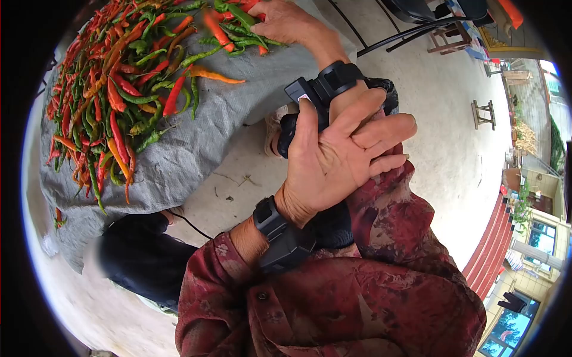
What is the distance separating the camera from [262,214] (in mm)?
206

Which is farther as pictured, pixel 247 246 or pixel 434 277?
pixel 247 246

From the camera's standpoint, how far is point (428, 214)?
166mm

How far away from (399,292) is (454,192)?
1.784 meters

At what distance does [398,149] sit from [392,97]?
0.644 metres

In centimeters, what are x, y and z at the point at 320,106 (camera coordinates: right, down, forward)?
(2.5, -9.5, 21.5)

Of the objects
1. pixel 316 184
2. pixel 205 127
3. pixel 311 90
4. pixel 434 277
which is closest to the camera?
pixel 434 277

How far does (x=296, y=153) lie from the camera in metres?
0.175

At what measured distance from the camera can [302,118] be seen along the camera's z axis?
0.536 feet

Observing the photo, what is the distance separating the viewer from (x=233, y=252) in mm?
204

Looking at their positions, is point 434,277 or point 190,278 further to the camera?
point 190,278

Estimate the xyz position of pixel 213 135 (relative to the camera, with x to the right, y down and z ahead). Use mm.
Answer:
(-125, -68, 236)

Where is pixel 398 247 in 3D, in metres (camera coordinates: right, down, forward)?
(0.100, 0.066, 0.160)

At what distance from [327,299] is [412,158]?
1040mm

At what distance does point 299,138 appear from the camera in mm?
169

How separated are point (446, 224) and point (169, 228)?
207.5cm

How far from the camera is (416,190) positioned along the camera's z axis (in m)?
1.022

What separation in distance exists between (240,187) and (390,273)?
24.13 inches

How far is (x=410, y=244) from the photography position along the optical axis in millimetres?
152

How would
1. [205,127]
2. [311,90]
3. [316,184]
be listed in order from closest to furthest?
1. [316,184]
2. [311,90]
3. [205,127]

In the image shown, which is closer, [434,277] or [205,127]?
[434,277]

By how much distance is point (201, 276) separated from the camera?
0.627 feet

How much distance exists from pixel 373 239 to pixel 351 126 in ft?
0.404
